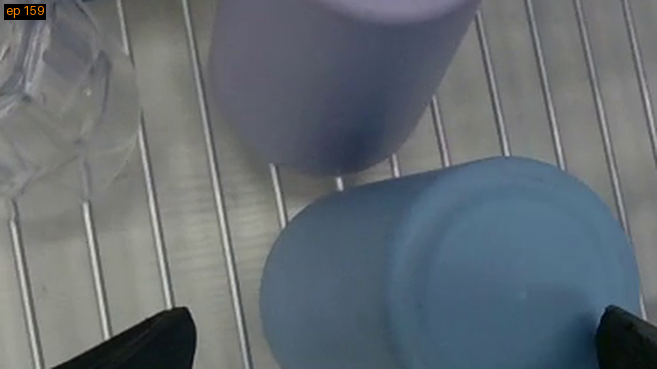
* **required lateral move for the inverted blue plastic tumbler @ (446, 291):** Right.
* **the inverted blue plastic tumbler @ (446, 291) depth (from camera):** 146 mm.
